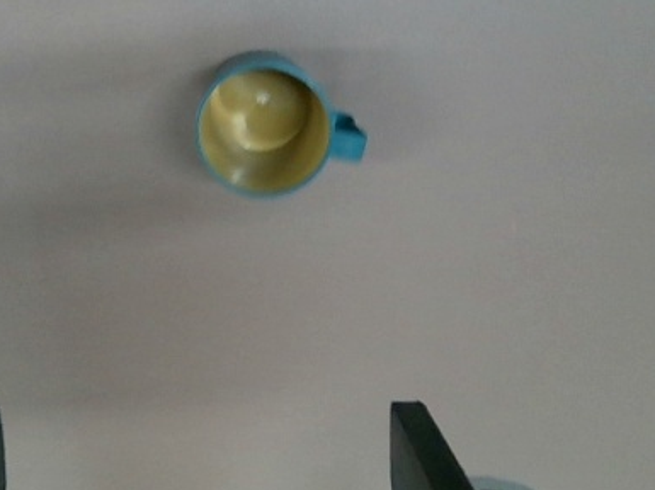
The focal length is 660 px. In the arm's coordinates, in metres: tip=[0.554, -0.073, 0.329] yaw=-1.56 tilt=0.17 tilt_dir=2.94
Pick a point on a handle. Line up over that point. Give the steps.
Handle: at (347, 138)
Going straight down, the gripper lands at: (237, 132)
Error right in the picture ≈ 0.076 m
Error up in the picture ≈ 0.002 m
Picture right, in the arm's axes = (cos(yaw), sin(yaw)) = (cos(-1.56), sin(-1.56)) = (0.011, -1.000)
Picture up, in the arm's axes = (-sin(yaw), cos(yaw)) = (1.000, 0.011)
Move = error right × picture right + error up × picture up = 0.076 × (0.011, -1.000) + 0.002 × (1.000, 0.011) = (0.003, -0.076) m
New position = tip + move = (0.554, -0.073) + (0.003, -0.076) = (0.557, -0.149) m
Length of the move = √(0.003² + (-0.076)²) = 0.076 m
Lined up already (within 0.02 m)? 0.076 ≥ 0.02, so no
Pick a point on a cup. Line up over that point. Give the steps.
Cup: at (267, 123)
Going straight down, the gripper lands at: (237, 132)
Error right in the picture ≈ 0.022 m
Error up in the picture ≈ 0.006 m
Picture right, in the arm's axes = (cos(yaw), sin(yaw)) = (cos(-1.56), sin(-1.56)) = (0.011, -1.000)
Picture up, in the arm's axes = (-sin(yaw), cos(yaw)) = (1.000, 0.011)
Move = error right × picture right + error up × picture up = 0.022 × (0.011, -1.000) + 0.006 × (1.000, 0.011) = (0.006, -0.022) m
New position = tip + move = (0.554, -0.073) + (0.006, -0.022) = (0.560, -0.095) m
Length of the move = √(0.006² + (-0.022)²) = 0.023 m
Lined up already (within 0.02 m)? 0.023 ≥ 0.02, so no
